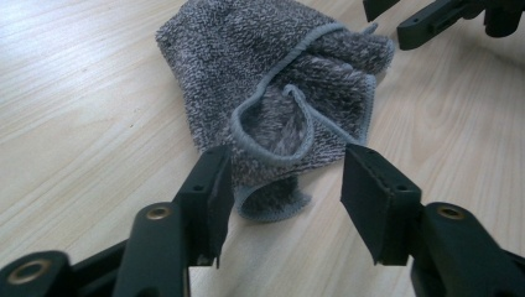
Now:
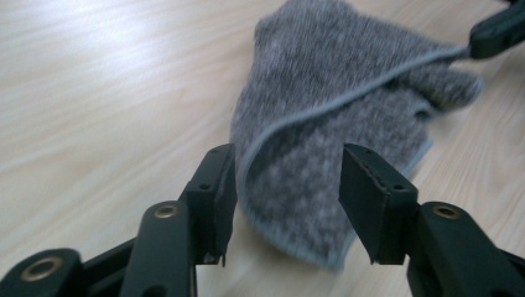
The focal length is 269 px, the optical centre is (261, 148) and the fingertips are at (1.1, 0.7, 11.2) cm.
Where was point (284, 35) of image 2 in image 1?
[187, 41]
